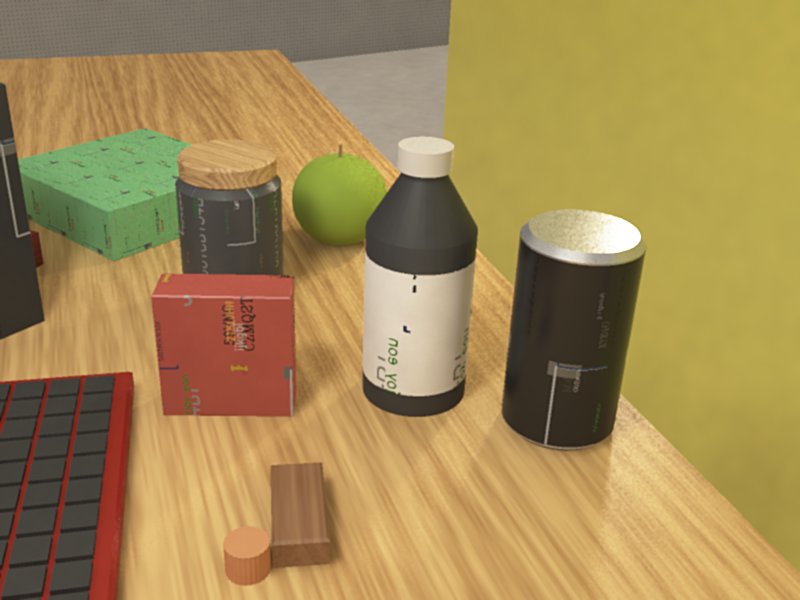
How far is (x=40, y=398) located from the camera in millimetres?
505

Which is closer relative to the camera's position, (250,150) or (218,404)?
(218,404)

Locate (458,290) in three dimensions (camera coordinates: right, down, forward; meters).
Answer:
(0.032, -0.005, 0.499)

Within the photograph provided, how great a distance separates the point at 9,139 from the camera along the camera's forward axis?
0.550 metres

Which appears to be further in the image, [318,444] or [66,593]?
[318,444]

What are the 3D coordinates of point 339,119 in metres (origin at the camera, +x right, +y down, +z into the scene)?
(-0.071, -0.213, 1.062)

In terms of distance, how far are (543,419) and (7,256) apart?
0.351 metres

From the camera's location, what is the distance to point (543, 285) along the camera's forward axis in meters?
0.462

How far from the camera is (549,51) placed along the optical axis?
3.835ft

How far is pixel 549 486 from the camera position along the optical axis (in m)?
0.477

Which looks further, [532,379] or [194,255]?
[194,255]

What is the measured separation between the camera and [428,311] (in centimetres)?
49.6

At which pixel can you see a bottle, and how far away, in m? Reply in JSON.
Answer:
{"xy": [418, 286], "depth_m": 0.489}

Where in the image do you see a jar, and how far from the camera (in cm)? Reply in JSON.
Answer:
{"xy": [229, 209], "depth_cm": 58.1}

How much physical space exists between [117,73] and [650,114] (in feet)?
2.306

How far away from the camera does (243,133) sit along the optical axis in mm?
1000

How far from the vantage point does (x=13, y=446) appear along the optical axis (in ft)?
1.519

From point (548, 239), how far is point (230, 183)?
0.726ft

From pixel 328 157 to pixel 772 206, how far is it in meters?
0.410
